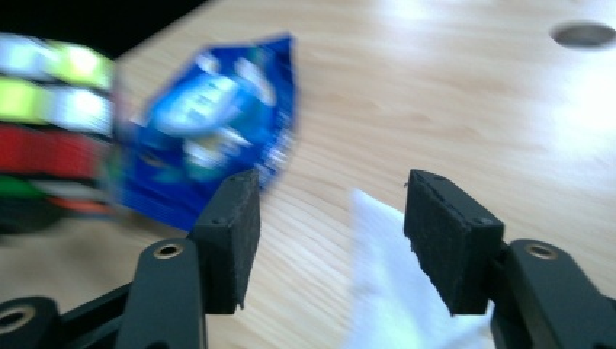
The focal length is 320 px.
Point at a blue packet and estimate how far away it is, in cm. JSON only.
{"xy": [211, 137], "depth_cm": 25.1}
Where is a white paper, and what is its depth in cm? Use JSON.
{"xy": [385, 298], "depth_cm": 18.1}
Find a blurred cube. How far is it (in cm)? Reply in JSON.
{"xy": [51, 137], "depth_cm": 16.5}
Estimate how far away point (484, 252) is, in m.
0.071
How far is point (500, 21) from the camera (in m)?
0.343
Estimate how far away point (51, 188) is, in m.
0.167
